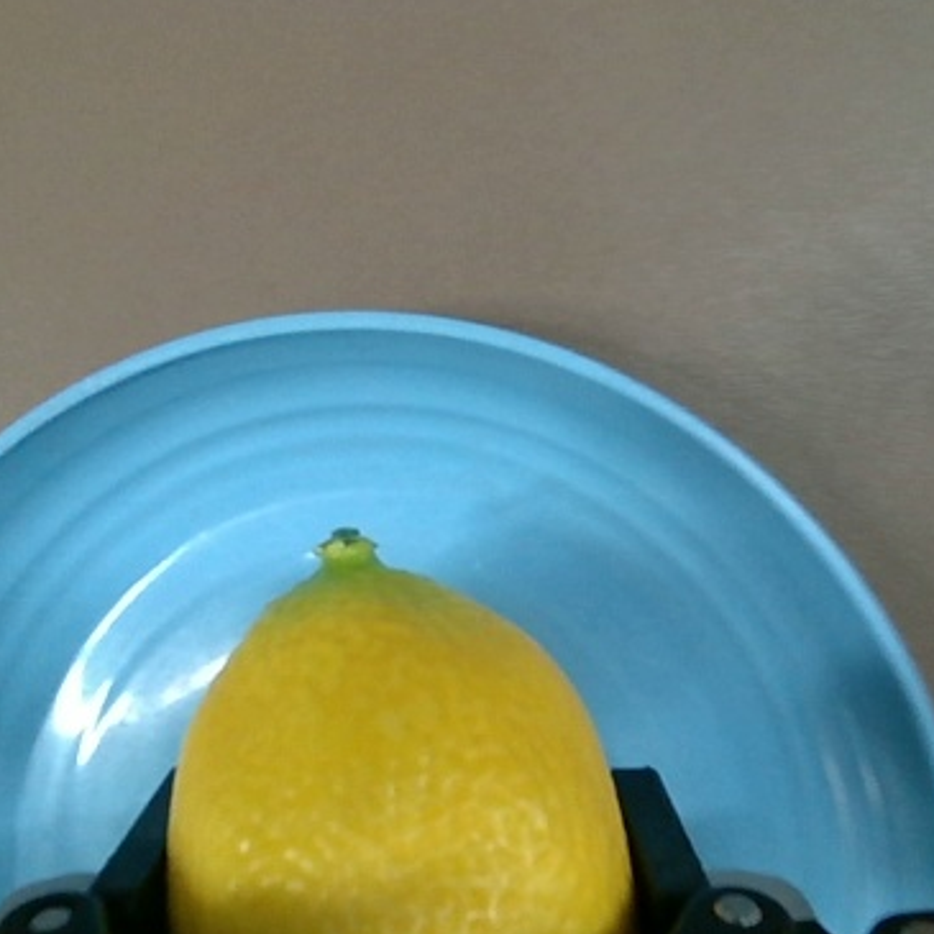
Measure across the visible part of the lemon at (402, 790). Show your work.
Actual size ~ 5.4 cm
Opposite edges: (175, 790), (612, 790)
Apparent size = 612 - 175 = 437 px
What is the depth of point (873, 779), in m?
0.156
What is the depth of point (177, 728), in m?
0.172
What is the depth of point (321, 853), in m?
0.106
